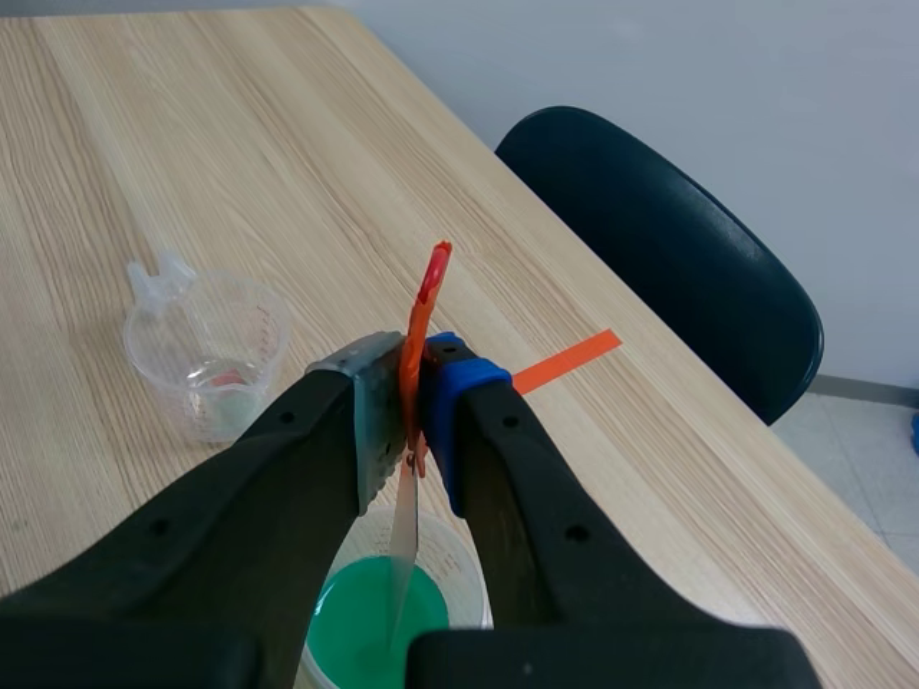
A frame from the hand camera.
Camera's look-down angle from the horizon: 51°
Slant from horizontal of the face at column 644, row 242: 59°
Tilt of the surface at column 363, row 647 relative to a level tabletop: 6°
